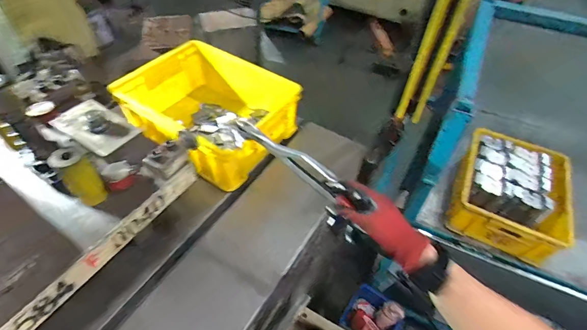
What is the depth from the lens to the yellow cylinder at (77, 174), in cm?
49.0
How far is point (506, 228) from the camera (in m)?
0.884
